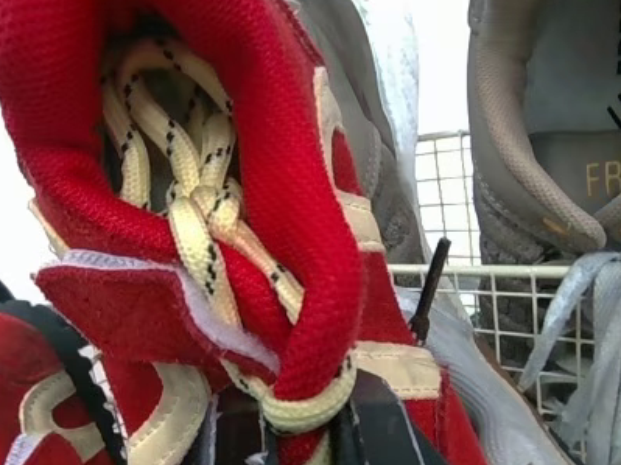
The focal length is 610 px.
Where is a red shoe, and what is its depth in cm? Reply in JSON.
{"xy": [187, 294], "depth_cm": 7.7}
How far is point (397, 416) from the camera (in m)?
0.07
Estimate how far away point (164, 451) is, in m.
0.10
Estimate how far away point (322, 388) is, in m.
0.07
